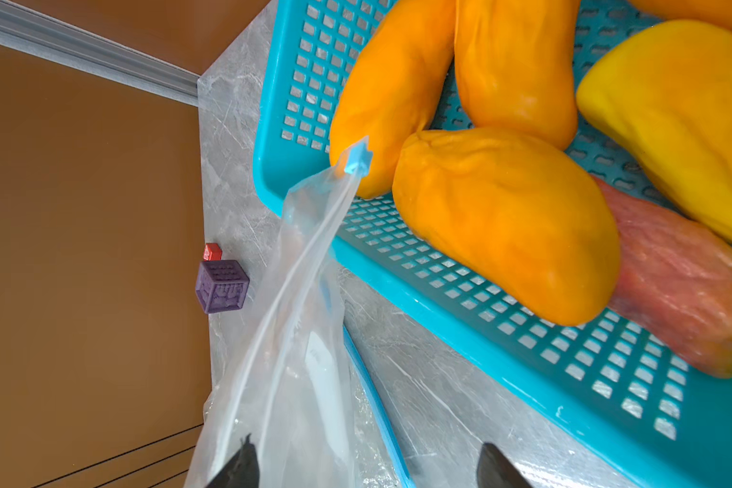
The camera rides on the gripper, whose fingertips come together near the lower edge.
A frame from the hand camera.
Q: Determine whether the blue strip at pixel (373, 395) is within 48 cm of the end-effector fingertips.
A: yes
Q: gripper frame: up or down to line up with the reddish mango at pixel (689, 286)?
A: Move the gripper up.
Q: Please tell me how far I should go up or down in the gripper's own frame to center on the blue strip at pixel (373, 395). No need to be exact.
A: It's 6 in down in the gripper's frame.
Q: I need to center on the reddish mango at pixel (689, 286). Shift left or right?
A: Right, I think.
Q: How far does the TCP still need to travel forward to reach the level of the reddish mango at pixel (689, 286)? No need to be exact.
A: Around 2 in to go.
